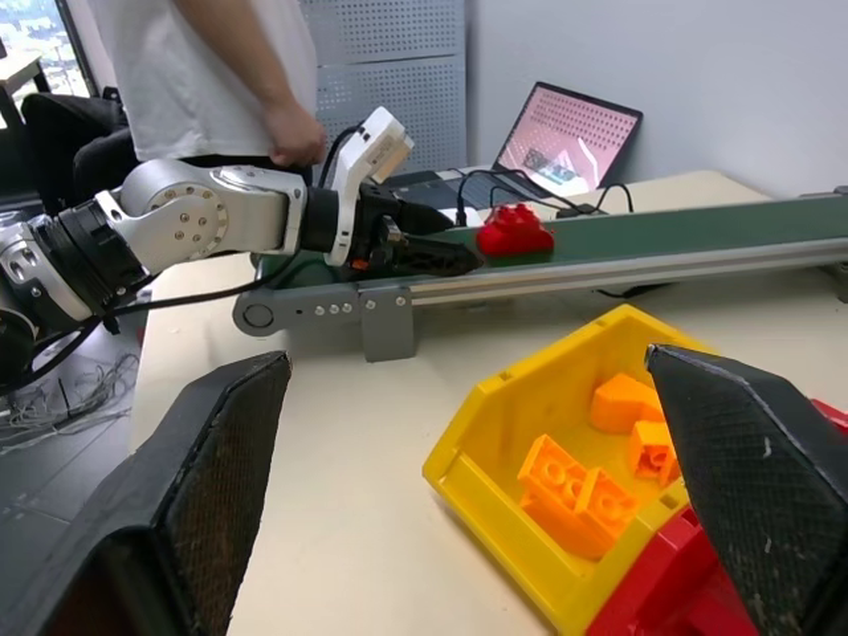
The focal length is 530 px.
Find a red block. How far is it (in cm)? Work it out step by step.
Position in the image: (513, 232)
Endpoints: (477, 234), (543, 227)
Span in pixels = sqrt((543 - 477)^2 + (234 - 227)^2) = 66 px
Actual span ≈ 5.5 cm
Depth = focal length * actual span / span in pixels = 530 * 5.5 / 66 = 44.2 cm
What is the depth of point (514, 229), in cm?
43.4
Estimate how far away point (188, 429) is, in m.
0.068
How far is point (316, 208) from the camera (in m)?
0.375
